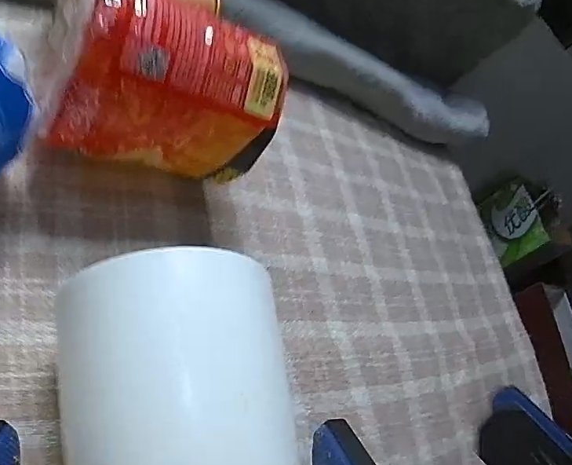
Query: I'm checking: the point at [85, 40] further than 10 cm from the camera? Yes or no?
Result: yes
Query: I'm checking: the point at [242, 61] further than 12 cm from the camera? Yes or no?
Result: yes
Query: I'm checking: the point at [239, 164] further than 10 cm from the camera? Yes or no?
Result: yes
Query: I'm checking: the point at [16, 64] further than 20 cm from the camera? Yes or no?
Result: no
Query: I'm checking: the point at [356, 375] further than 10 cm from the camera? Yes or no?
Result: yes
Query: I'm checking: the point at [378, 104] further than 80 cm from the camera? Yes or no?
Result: no
